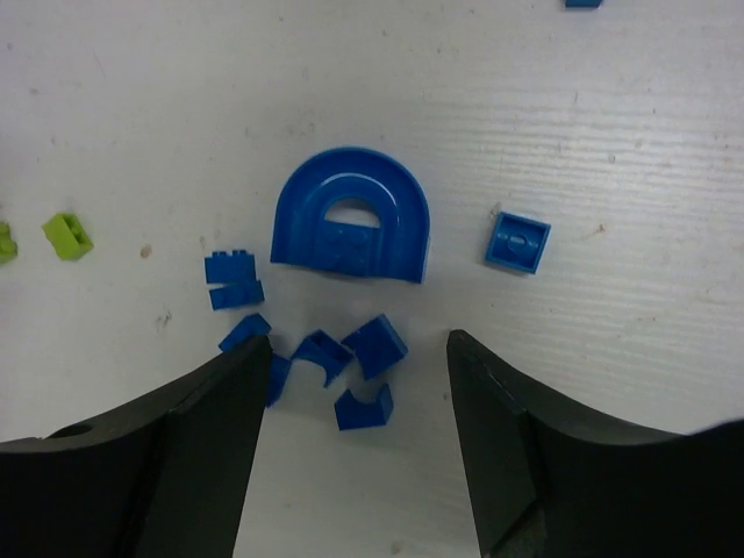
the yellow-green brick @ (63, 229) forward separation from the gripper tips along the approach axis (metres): 0.046
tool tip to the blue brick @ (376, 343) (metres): 0.007
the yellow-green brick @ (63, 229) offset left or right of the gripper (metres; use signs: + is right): -0.113
